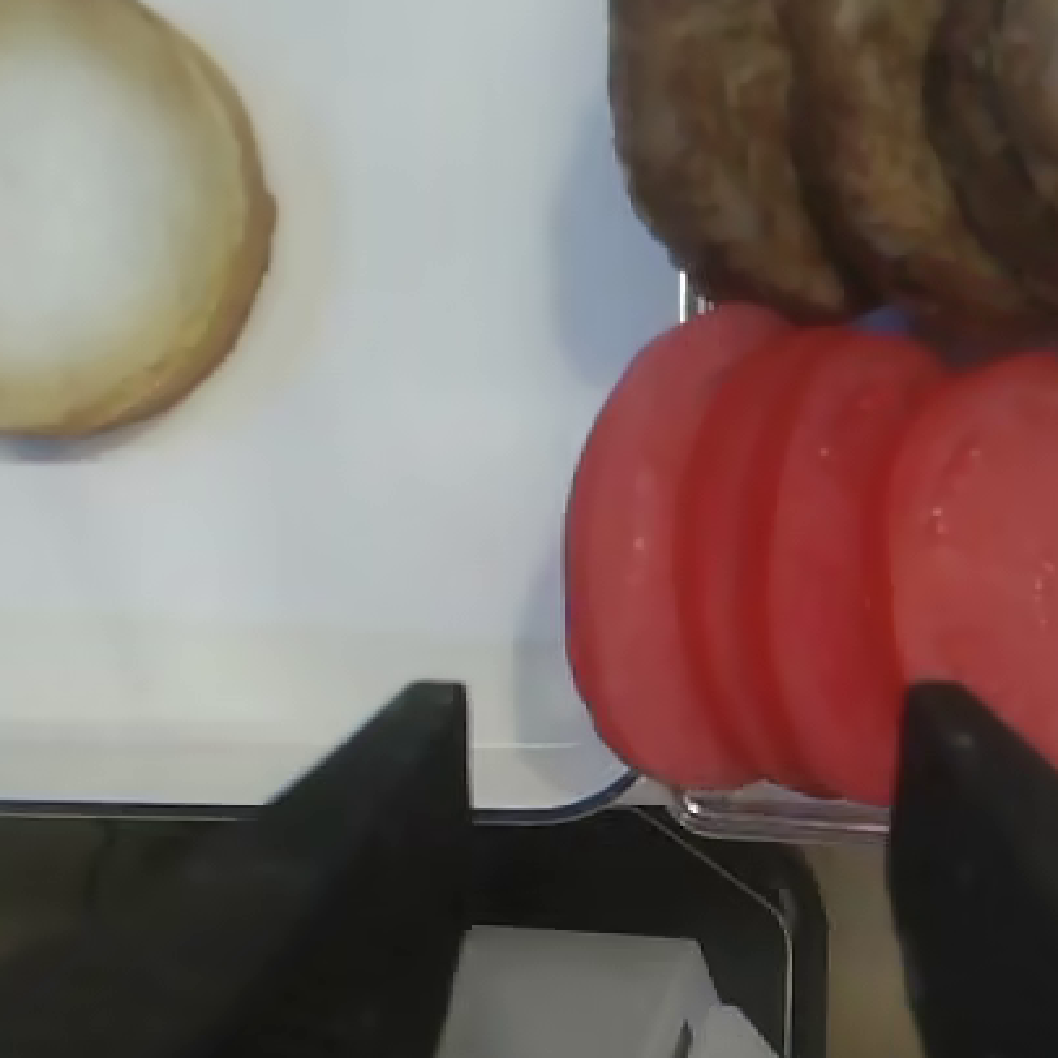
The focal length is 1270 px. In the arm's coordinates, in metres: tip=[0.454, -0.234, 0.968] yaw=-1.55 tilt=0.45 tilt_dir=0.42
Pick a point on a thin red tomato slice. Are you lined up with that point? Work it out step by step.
Thin red tomato slice: at (827, 626)
Spot straight below the gripper: (773, 690)
Offset right in the picture ~ 0.008 m
Offset up in the picture ~ 0.010 m
Picture right, in the arm's axes = (cos(yaw), sin(yaw)) = (cos(-1.55), sin(-1.55)) = (0.021, -1.000)
Picture up, in the arm's axes = (-sin(yaw), cos(yaw)) = (1.000, 0.021)
Move = offset right * picture right + offset up * picture up = 0.008 * (0.021, -1.000) + 0.010 * (1.000, 0.021) = (0.010, -0.008) m
Goal = tip + move = (0.454, -0.234) + (0.010, -0.008) = (0.464, -0.242) m
Length of the move = sqrt(0.010**2 + (-0.008)**2) = 0.013 m
Lined up (within 0.02 m)? 0.013 < 0.02, so yes
